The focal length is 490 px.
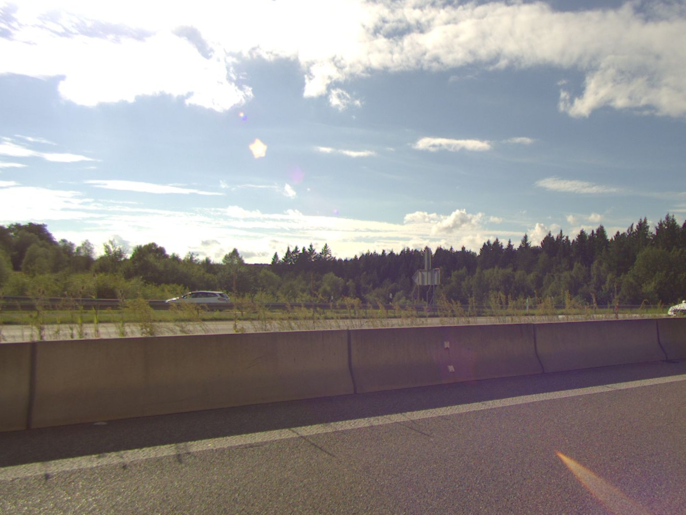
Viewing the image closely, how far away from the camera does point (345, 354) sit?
6705mm

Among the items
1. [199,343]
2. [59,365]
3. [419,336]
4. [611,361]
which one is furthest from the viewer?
[611,361]

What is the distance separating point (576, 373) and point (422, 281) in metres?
24.7

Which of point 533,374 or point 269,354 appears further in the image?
point 533,374

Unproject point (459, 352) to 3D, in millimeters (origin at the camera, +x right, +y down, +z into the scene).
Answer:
(1823, 1425, 7524)

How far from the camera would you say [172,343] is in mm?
5900

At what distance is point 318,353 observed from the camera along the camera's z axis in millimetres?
6597

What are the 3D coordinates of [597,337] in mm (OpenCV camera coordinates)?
(4814, 1443, 8842)

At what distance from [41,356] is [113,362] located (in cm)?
65

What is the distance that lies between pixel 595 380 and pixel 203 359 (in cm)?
565

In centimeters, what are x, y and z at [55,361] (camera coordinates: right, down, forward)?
(-294, 104, 544)

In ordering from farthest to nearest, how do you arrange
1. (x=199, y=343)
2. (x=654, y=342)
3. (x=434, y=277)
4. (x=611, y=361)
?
(x=434, y=277), (x=654, y=342), (x=611, y=361), (x=199, y=343)

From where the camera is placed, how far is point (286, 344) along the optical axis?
21.0ft

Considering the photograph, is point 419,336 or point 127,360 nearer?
point 127,360

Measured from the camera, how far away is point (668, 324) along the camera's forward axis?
9770 mm

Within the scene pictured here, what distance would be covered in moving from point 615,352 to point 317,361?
5.97m

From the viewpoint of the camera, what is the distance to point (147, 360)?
18.8ft

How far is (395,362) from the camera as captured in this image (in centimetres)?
699

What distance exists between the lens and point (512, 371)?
25.2 feet

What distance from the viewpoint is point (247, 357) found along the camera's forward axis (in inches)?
243

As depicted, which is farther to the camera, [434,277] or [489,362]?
[434,277]

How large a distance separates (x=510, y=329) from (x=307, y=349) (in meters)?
3.63

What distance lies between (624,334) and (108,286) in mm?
49026
